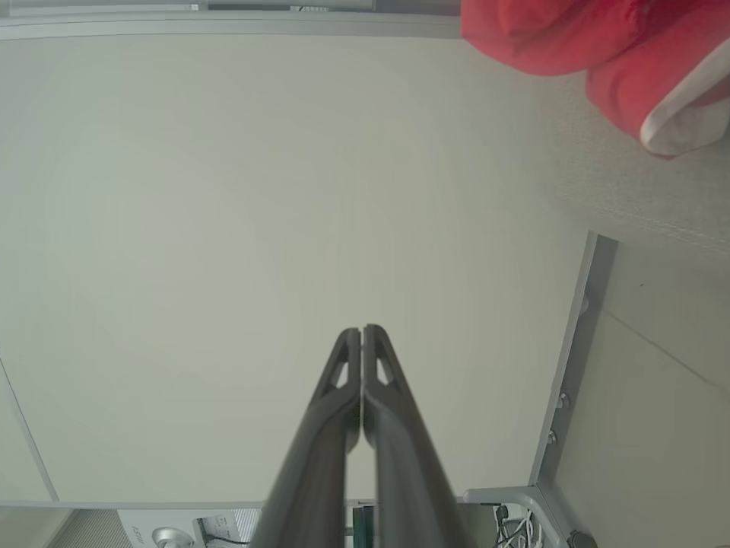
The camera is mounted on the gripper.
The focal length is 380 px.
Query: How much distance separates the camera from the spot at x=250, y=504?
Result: 84.7 cm
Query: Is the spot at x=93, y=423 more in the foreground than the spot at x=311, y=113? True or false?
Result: False
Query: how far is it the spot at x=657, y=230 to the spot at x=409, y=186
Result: 46.4 cm
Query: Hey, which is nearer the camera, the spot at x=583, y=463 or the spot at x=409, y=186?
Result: The spot at x=409, y=186
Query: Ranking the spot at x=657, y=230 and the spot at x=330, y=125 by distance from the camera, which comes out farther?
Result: The spot at x=330, y=125
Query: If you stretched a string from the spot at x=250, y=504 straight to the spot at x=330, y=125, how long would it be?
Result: 85.2 cm
